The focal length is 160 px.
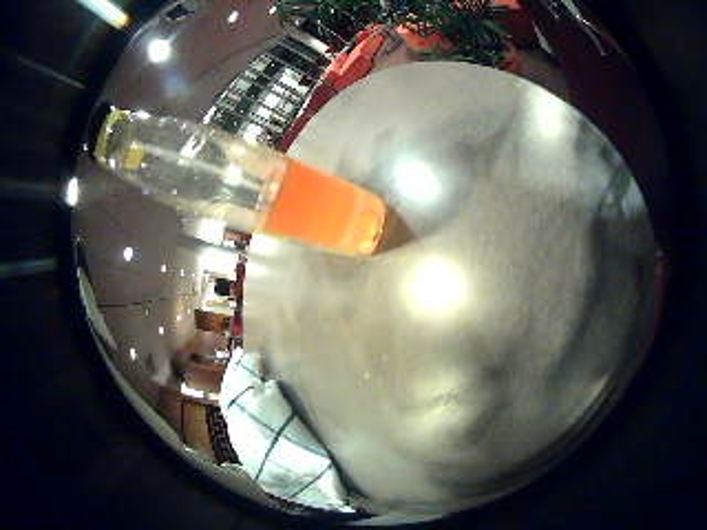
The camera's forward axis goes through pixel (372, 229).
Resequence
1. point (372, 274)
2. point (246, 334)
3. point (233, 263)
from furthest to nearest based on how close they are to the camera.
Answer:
point (233, 263) → point (246, 334) → point (372, 274)

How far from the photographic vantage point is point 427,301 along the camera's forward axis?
0.211ft

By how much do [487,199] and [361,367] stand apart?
107 mm

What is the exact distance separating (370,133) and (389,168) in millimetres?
54

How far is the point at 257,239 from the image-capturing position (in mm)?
474

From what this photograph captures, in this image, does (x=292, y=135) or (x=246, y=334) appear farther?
(x=292, y=135)

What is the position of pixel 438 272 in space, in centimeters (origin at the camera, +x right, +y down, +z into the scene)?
(2.5, 2.1, 6.5)

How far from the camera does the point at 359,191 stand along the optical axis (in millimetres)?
80

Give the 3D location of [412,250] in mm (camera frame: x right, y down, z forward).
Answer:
(16, 13, 77)

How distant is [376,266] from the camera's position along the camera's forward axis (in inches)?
3.52

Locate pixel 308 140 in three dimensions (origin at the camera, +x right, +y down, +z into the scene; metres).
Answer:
(-0.142, -0.171, 0.307)

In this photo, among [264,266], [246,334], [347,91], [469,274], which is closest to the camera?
[469,274]

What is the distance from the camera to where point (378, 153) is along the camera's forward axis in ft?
0.381

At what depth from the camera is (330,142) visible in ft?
0.655

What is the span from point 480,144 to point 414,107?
0.208 ft

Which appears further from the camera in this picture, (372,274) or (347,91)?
(347,91)

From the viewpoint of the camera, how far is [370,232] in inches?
3.32

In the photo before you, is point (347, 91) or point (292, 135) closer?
point (347, 91)

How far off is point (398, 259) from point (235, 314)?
171.3 centimetres

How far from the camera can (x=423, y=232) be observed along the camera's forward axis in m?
0.075

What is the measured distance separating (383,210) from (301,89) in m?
6.402

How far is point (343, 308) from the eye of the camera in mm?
99

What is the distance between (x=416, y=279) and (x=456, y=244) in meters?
0.023
